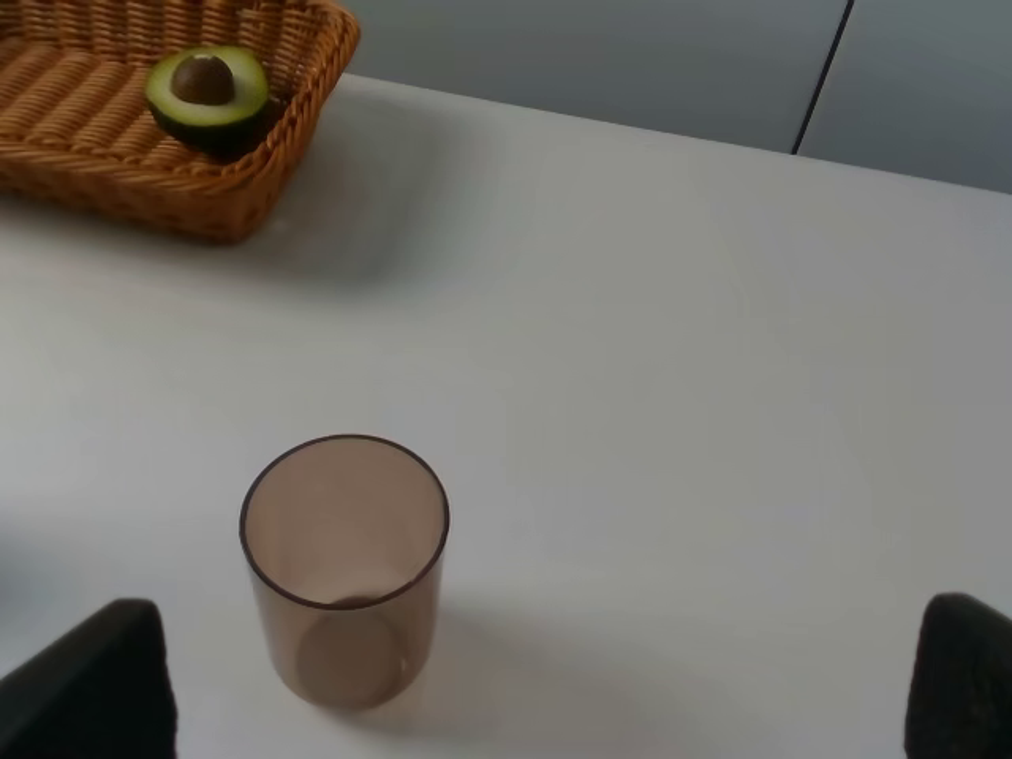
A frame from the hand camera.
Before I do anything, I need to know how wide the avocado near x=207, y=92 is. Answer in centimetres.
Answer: 6.6cm
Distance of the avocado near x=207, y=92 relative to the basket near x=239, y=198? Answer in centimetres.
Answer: 9.2cm
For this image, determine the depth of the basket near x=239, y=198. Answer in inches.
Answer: 19.2in
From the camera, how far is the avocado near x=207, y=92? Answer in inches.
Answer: 21.2in
